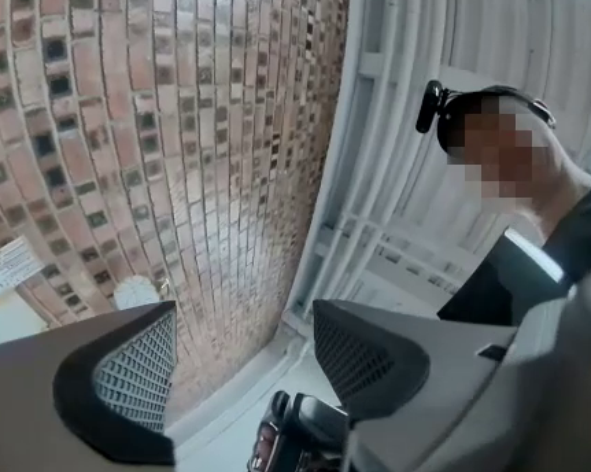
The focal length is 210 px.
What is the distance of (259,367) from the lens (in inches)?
113.13

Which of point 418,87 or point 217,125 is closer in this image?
point 217,125

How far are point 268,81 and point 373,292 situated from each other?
2.51 meters

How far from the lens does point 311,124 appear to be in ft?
3.31

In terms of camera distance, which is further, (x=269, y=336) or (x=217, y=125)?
(x=269, y=336)

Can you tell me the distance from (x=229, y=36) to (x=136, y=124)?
37.6 cm

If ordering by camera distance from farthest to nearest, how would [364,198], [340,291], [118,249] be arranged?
[340,291], [364,198], [118,249]

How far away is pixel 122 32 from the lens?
196 mm

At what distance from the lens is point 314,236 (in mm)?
1963

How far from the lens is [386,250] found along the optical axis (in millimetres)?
2182

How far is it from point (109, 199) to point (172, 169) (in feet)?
0.64

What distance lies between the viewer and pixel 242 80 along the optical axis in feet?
1.72

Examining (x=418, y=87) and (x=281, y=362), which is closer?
(x=418, y=87)

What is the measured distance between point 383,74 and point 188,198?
131.8 cm

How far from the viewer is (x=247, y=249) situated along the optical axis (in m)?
1.09

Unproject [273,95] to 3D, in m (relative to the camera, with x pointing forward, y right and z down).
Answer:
(0.674, -0.064, -0.532)

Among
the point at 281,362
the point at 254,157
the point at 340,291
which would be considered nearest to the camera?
the point at 254,157

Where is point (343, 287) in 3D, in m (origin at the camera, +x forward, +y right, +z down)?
(2.163, 0.491, 0.525)

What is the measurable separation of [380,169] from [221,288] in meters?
1.25

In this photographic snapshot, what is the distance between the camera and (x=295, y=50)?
0.64m

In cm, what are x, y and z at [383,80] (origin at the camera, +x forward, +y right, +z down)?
(104.8, 59.1, -91.3)

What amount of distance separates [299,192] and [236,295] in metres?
0.76

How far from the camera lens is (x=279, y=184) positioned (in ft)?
3.35
